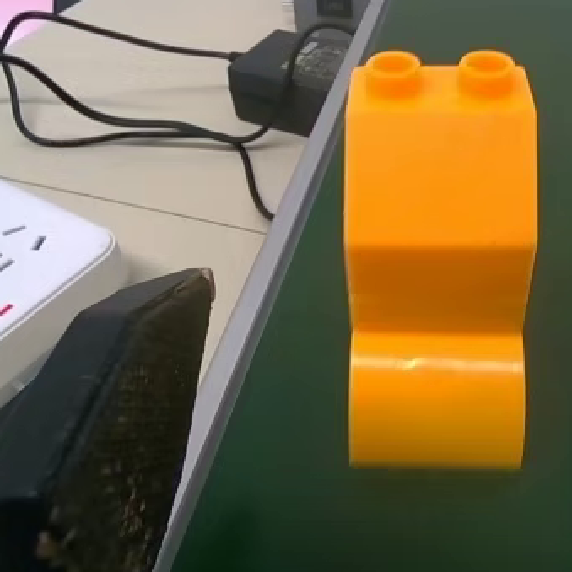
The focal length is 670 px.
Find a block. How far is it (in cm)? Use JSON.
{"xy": [442, 137], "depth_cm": 10.2}
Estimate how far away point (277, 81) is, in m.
0.34
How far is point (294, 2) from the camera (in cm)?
42.9
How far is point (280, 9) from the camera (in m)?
0.48
